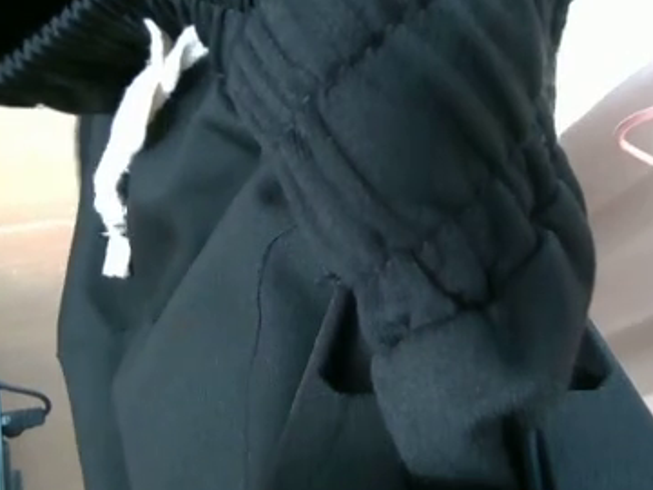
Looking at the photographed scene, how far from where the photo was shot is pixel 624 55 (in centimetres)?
78.2

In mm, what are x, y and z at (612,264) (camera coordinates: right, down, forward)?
(414, 28, 806)

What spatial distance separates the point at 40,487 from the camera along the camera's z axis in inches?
38.87

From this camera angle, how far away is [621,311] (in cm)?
80.6

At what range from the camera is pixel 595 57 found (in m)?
0.805

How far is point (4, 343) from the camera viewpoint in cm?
105.7

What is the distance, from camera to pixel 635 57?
0.775 metres

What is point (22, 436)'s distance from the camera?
995mm

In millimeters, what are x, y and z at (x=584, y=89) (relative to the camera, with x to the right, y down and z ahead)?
(393, -237, 846)

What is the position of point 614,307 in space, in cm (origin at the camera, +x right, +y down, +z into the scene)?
(42.1, 9.2, 81.5)

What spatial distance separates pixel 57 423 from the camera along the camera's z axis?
3.359 ft

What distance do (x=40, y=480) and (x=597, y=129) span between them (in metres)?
1.024

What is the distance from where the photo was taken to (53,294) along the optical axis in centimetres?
110.8
